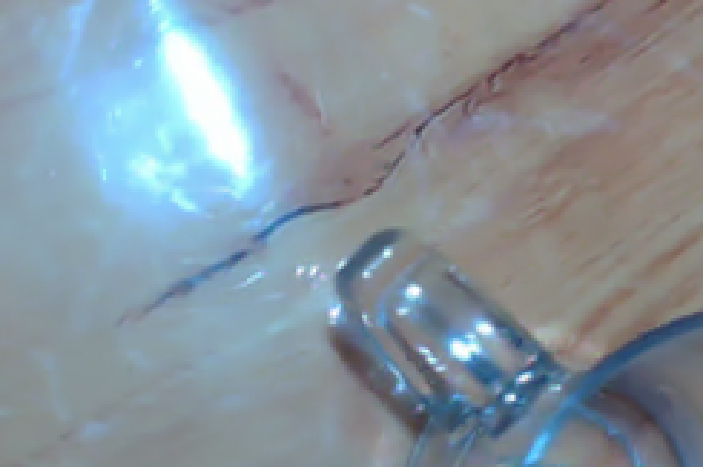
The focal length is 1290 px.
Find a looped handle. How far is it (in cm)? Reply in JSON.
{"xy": [457, 362], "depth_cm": 33.3}
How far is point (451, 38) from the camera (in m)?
0.338
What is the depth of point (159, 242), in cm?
32.9
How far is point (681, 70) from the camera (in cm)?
34.4
